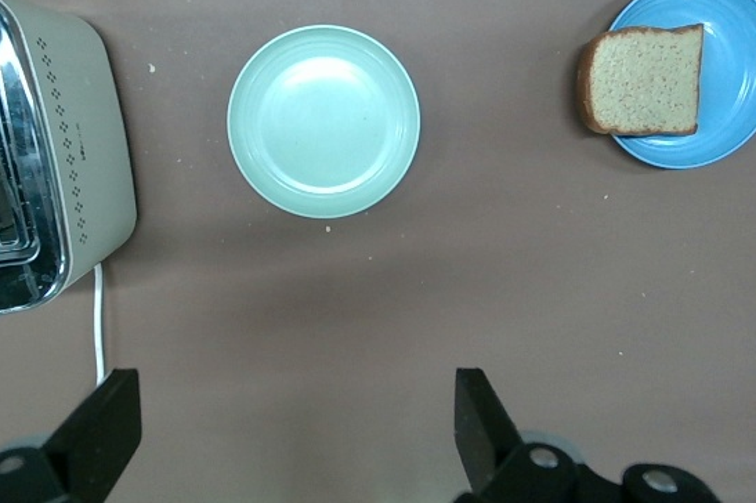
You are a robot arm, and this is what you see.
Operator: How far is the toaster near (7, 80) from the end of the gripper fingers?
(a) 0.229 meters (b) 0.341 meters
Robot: b
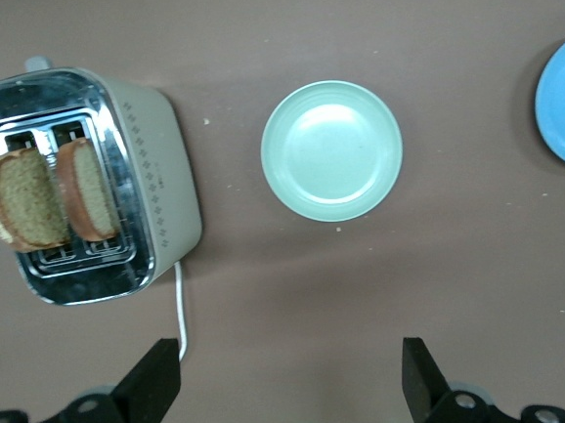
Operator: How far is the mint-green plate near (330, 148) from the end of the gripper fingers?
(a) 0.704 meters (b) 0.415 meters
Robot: b
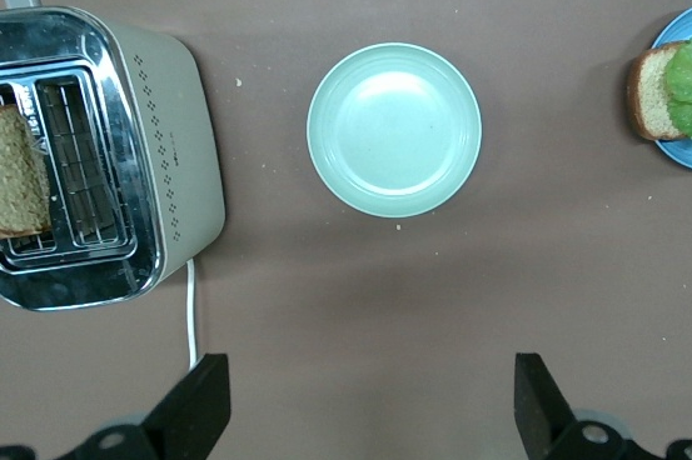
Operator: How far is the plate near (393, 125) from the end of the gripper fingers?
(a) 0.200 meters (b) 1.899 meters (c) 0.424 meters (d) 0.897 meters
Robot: c
